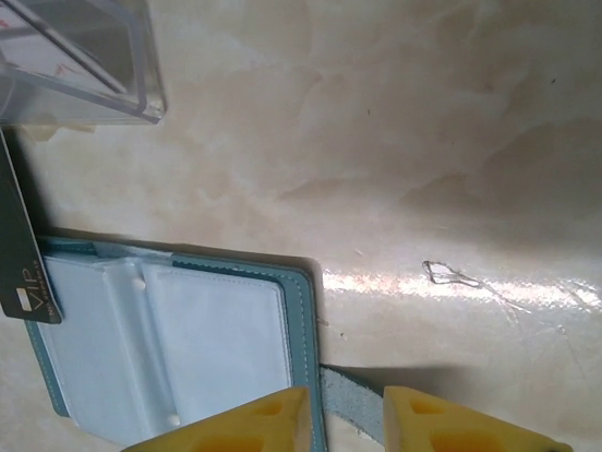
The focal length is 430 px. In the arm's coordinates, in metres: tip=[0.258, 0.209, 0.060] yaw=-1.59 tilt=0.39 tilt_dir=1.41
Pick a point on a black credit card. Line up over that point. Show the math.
Black credit card: pixel (23, 288)
Spot straight below the gripper: (407, 296)
Offset right in the picture ≈ -0.172 m
Offset up in the picture ≈ -0.023 m
Picture right, in the arm's axes = (cos(yaw), sin(yaw)) = (cos(-1.59), sin(-1.59)) = (-0.019, -1.000)
Picture up, in the arm's axes = (-sin(yaw), cos(yaw)) = (1.000, -0.019)
Move = offset right · picture right + offset up · picture up = -0.172 · (-0.019, -1.000) + (-0.023) · (1.000, -0.019) = (-0.020, 0.172) m
Goal = tip + move = (0.258, 0.209) + (-0.020, 0.172) = (0.238, 0.381) m
Length of the move = √((-0.020)² + 0.172²) = 0.173 m
Already lined up (within 0.02 m)? 0.173 ≥ 0.02, so no
